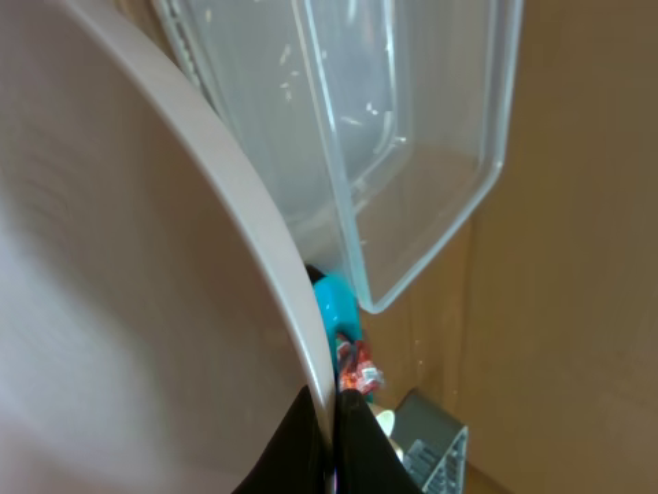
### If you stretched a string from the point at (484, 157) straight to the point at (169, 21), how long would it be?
25.1 centimeters

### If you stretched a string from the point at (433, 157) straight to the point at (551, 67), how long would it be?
17.7 centimeters

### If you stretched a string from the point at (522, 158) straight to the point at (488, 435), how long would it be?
76.4 centimeters

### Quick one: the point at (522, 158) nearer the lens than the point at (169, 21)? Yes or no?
no

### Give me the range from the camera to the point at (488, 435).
105.0 centimeters

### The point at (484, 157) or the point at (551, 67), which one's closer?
the point at (484, 157)

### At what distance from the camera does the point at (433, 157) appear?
40.6 centimeters

